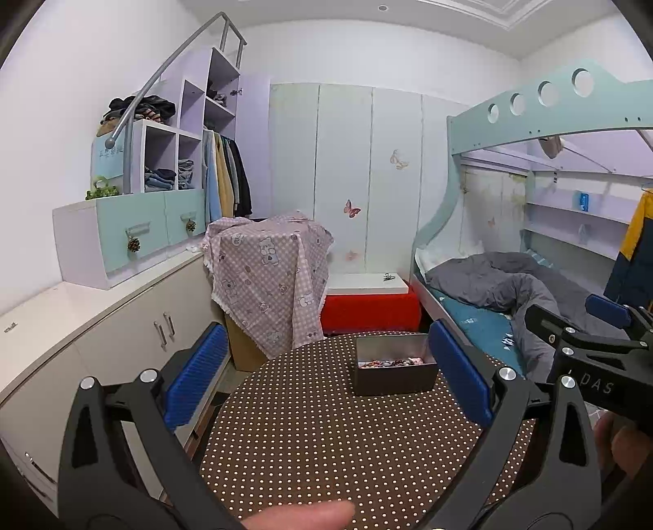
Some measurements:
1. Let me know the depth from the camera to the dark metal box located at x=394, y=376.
The depth is 355 millimeters.
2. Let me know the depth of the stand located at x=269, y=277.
The depth is 1162 millimeters.
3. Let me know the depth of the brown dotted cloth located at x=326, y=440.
The depth is 284 millimeters.
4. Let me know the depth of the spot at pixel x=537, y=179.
The depth is 1616 millimeters.
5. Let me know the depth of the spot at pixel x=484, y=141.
The depth is 1200 millimeters.
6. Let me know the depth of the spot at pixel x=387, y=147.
The depth is 1709 millimeters.
